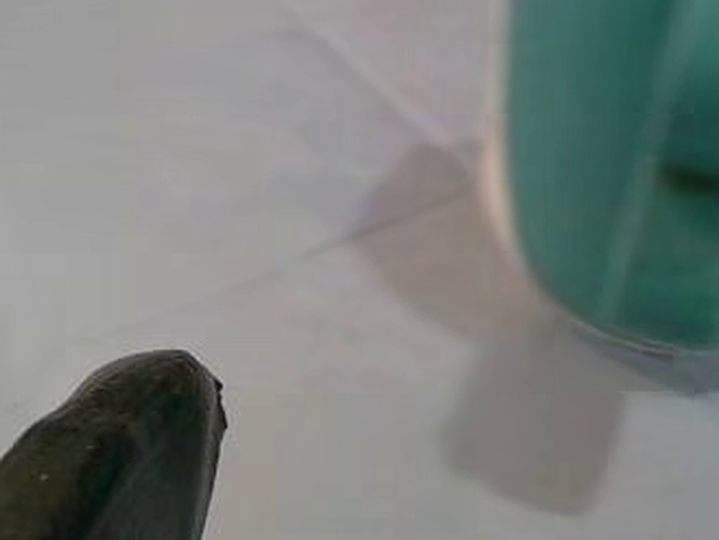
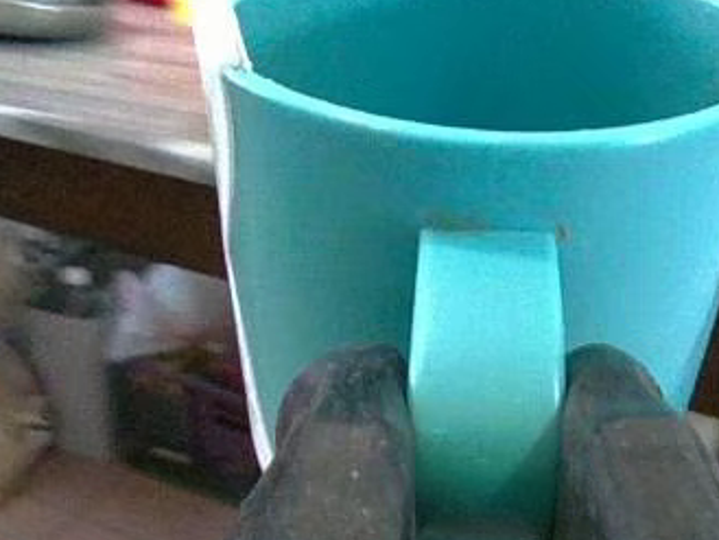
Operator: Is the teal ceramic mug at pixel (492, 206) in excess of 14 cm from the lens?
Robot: no
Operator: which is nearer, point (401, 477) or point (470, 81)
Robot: point (401, 477)
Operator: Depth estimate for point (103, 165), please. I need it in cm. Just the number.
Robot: 57.3
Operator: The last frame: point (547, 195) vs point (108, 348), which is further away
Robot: point (108, 348)
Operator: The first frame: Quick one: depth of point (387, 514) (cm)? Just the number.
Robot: 13.4
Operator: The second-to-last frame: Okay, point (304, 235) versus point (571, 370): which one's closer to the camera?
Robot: point (571, 370)
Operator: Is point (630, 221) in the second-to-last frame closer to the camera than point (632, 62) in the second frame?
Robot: yes
